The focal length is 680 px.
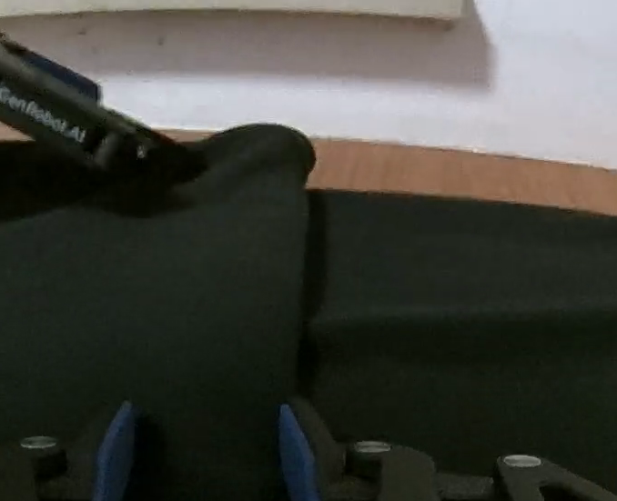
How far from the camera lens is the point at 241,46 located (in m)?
0.442

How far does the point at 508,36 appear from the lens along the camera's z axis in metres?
0.419

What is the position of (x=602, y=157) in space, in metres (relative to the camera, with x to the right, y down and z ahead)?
(0.207, -0.065, 0.440)

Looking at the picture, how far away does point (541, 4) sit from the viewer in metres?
0.409

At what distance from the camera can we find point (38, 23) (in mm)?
444

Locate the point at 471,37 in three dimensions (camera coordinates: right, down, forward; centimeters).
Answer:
(11.0, -13.8, 42.2)

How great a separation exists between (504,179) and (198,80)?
0.703 feet

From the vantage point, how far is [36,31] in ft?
1.464

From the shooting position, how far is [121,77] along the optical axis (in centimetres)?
45.6

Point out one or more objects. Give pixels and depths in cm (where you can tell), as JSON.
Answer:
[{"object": "long dark-green fabric garment", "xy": [512, 361]}, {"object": "orange-brown wooden tabletop", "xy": [541, 174], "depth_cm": 40.0}]

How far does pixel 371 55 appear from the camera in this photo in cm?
43.6

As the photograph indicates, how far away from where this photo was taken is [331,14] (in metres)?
0.427
